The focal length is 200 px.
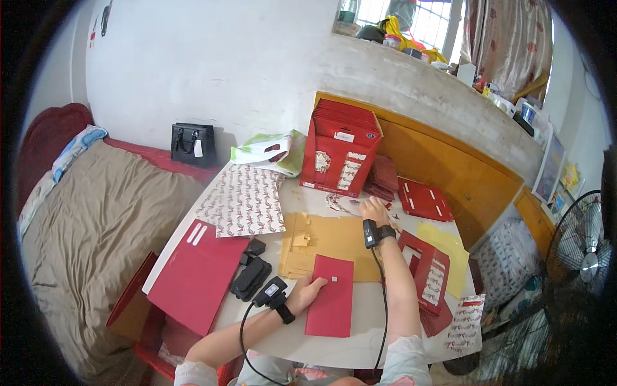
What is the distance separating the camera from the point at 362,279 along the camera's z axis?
17.06 inches

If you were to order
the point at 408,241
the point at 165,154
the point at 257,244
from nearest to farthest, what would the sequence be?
the point at 257,244 → the point at 408,241 → the point at 165,154

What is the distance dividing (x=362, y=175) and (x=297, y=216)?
0.763 feet

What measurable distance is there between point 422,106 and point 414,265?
57.1cm

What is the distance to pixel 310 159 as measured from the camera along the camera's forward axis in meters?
0.56

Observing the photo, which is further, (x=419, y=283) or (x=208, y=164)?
(x=208, y=164)

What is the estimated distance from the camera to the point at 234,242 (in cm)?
43.9

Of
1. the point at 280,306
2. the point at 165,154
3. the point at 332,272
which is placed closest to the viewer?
the point at 280,306

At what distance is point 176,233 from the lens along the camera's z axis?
420 mm

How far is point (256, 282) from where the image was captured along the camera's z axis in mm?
378

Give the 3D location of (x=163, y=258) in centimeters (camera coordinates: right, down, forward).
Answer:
(-37.0, 15.4, 35.4)

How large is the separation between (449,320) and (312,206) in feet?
1.74

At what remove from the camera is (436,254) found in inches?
19.74

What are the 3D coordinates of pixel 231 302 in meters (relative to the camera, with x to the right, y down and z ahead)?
(-0.181, 0.230, 0.347)

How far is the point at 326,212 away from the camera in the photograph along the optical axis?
58.0cm

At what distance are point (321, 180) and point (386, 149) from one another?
36.0 cm

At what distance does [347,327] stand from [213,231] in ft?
1.26

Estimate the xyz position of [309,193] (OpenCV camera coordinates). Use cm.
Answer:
(-2.1, -0.5, 63.4)

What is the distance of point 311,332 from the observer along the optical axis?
1.008 feet

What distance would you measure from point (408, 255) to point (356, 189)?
27.0 cm

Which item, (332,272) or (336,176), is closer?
(332,272)

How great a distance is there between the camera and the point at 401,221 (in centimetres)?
61.3

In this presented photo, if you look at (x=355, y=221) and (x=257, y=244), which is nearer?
(x=257, y=244)
